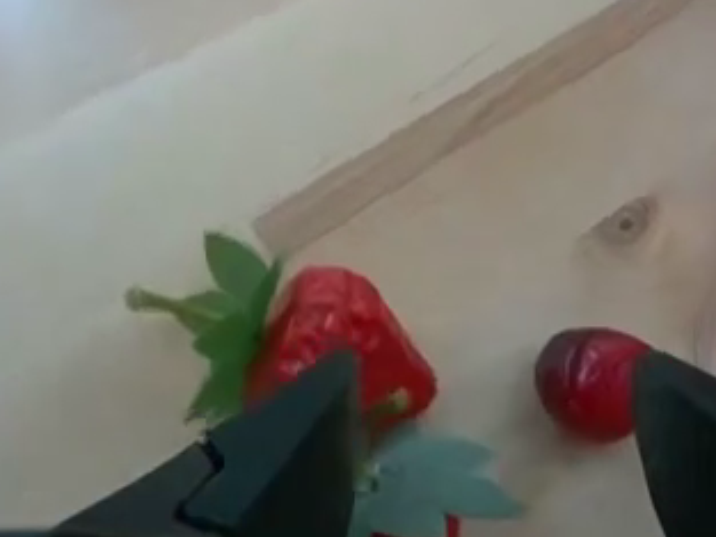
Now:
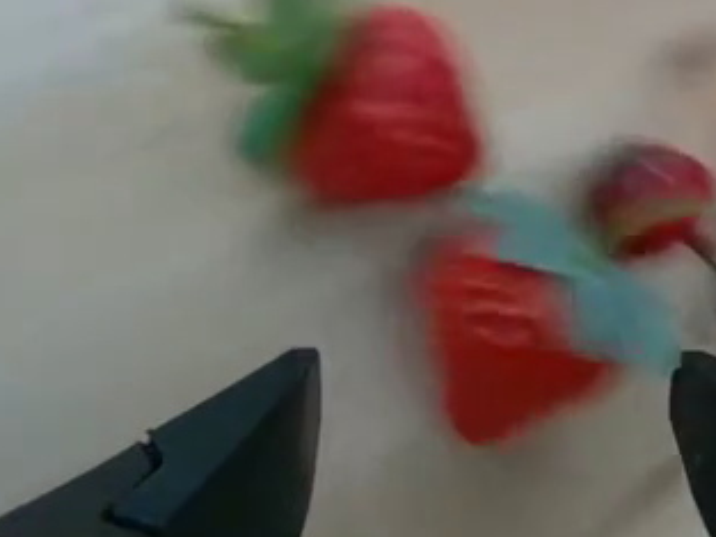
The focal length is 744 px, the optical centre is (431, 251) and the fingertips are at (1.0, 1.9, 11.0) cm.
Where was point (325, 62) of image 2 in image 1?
[262, 321]
